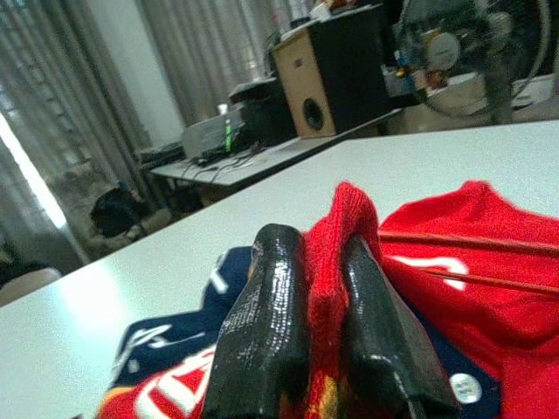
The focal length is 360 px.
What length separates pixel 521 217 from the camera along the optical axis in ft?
1.041

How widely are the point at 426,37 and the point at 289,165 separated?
0.548 meters

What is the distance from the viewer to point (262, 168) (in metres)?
1.013

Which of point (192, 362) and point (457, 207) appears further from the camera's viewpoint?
point (457, 207)

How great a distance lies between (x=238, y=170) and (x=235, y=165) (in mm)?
110

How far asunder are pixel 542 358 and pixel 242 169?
0.986 meters

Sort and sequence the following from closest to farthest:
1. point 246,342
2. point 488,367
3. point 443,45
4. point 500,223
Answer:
point 246,342 → point 488,367 → point 500,223 → point 443,45

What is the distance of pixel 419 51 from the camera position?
105.5cm

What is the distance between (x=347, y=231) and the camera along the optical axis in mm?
82

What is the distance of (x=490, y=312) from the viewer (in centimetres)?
18.0

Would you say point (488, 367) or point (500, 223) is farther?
point (500, 223)

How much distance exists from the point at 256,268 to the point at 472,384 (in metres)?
0.163

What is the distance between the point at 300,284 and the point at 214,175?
114.0 centimetres

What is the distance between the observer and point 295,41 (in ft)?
3.679

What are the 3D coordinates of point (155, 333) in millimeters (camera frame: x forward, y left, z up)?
(271, 98, -96)

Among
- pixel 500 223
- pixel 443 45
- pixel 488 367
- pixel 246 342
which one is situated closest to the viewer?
pixel 246 342

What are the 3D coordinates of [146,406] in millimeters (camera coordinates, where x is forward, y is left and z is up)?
(185, 72, -104)

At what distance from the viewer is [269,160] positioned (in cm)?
110.0

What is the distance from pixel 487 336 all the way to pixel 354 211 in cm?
14.5

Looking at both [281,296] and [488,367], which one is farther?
[488,367]

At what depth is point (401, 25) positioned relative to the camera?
41.80 inches

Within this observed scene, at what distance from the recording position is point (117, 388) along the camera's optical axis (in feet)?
0.714

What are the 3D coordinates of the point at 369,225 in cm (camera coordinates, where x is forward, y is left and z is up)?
(9.6, -2.4, -0.4)
